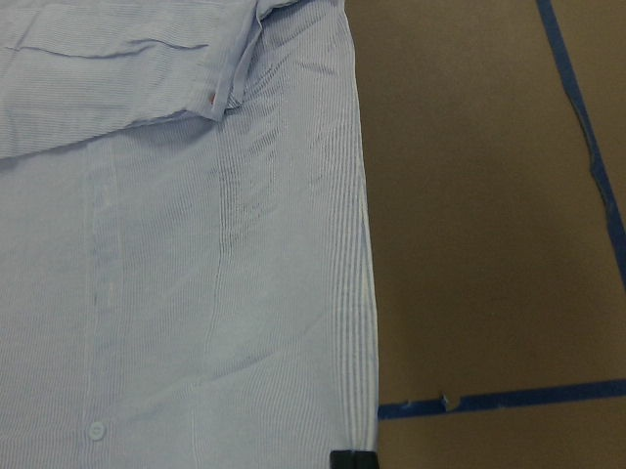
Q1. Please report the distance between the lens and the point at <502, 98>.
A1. 13.3 inches

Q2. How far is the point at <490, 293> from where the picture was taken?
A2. 12.3 inches

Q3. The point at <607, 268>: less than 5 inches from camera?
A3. no

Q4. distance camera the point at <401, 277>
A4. 12.9 inches

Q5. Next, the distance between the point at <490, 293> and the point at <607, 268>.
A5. 2.9 inches

